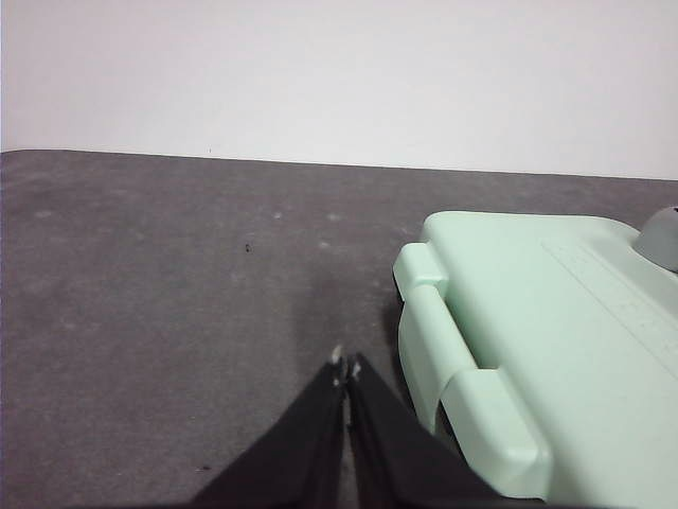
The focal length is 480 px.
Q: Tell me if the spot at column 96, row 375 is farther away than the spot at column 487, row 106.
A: no
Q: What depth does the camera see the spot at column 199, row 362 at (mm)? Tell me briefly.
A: Looking through the camera, the spot at column 199, row 362 is about 319 mm away.
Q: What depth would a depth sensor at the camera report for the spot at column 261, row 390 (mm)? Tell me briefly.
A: The spot at column 261, row 390 lies at roughly 302 mm from the camera.
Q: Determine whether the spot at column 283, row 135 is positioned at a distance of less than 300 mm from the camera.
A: no
